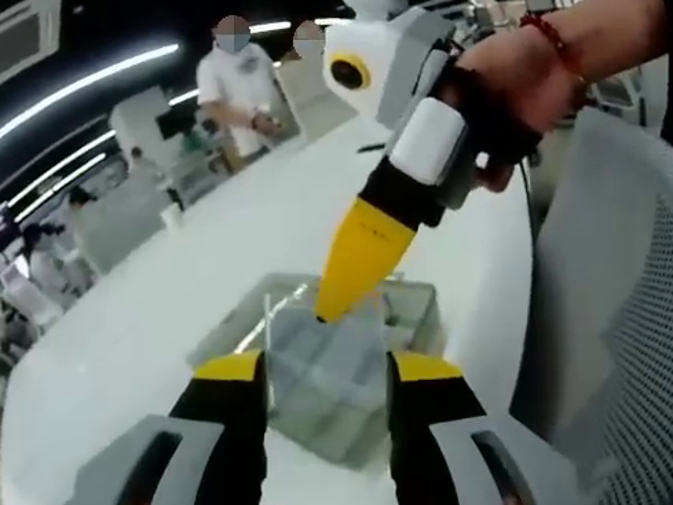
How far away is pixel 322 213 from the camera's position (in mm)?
560

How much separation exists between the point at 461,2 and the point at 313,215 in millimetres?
5991

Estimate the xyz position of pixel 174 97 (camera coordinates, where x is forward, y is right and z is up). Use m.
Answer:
(3.935, -2.778, 2.625)

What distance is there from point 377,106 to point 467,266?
0.702ft

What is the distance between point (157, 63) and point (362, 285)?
5.329 metres

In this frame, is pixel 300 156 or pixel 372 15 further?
pixel 300 156

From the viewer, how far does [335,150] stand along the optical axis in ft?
3.085

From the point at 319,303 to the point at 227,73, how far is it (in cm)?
158.5

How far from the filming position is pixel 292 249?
0.487 m

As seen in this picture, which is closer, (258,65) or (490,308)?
(490,308)

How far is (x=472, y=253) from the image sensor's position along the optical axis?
319mm

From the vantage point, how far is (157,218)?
116.4 cm

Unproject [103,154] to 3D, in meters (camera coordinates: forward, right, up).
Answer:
(3.703, -4.060, 1.619)

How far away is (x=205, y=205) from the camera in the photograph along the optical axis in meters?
1.023

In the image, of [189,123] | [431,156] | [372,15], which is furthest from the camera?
[189,123]

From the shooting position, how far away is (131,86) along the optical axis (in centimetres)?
342.5

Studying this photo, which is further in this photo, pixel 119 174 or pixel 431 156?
pixel 119 174

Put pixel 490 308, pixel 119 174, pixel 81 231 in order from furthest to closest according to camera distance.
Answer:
pixel 119 174, pixel 81 231, pixel 490 308

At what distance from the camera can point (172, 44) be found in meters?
3.053

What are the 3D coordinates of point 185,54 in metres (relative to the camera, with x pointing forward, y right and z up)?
(3.549, -2.497, 3.249)

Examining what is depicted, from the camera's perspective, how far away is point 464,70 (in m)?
0.119

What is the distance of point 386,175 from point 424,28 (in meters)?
0.099

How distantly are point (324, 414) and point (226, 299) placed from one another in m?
0.273
